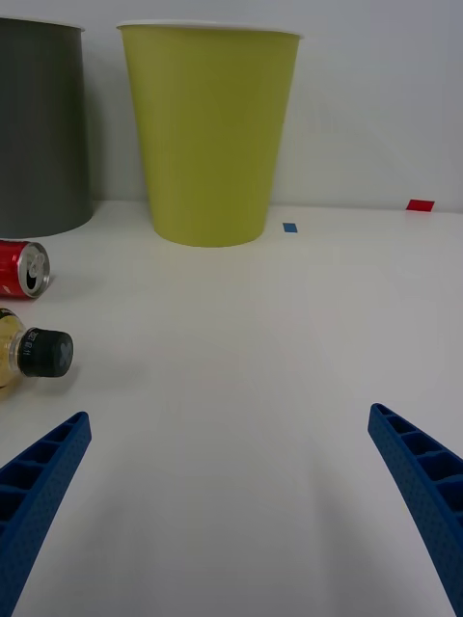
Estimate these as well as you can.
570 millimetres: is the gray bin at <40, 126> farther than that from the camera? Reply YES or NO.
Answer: NO
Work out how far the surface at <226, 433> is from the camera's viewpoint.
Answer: 239 millimetres
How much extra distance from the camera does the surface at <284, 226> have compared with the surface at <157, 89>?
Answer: 175 millimetres
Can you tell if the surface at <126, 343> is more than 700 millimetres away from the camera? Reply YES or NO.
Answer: NO
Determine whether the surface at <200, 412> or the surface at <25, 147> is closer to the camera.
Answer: the surface at <200, 412>
